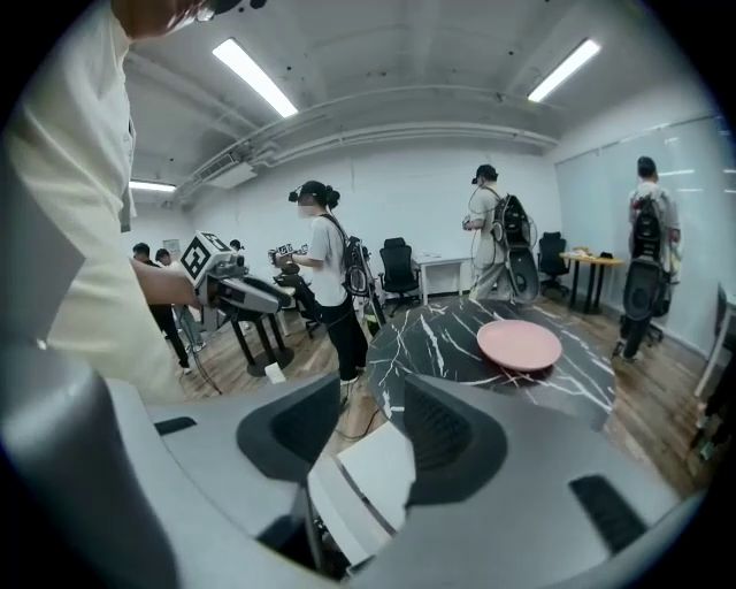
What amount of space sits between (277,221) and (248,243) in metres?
0.839

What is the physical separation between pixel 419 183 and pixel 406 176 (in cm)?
23.3

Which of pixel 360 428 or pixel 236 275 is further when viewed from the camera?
pixel 360 428

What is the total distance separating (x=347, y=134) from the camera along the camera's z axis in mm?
1981

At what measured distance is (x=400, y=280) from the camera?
2672mm

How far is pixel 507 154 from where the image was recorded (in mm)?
2093

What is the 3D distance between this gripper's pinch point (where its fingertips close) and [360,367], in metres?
1.505

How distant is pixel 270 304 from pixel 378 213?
2762 mm

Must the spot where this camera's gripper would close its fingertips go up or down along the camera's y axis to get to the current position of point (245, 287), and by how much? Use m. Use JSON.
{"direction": "up", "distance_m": 0.059}

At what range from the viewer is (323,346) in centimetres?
193.3

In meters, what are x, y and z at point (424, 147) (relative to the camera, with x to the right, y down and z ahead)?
(0.893, -2.357, 2.320)

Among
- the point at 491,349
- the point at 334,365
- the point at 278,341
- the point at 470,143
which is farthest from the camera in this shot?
the point at 470,143

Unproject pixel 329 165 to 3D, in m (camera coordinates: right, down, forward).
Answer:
(-0.705, -2.161, 2.566)

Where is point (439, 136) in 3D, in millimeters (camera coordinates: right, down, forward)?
(1058, -2366, 2034)

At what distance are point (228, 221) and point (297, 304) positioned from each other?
9.656 ft

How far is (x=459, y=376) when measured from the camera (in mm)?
376

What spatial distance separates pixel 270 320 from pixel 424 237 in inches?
98.32

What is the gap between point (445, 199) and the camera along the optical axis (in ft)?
8.161

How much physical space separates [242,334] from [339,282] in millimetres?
1377

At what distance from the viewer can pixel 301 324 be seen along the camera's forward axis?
2610mm

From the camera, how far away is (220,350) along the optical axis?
202.3 cm

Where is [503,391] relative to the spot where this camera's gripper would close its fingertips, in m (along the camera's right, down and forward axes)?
(0.298, 0.169, 0.190)

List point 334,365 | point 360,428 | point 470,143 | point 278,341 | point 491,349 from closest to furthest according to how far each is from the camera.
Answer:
point 491,349 → point 360,428 → point 334,365 → point 278,341 → point 470,143

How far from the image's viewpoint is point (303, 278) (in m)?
1.763

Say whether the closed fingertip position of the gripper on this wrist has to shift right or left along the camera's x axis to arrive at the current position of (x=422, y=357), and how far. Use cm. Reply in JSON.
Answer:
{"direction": "right", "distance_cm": 15.9}

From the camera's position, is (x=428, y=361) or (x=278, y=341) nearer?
(x=428, y=361)

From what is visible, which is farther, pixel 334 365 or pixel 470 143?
pixel 470 143
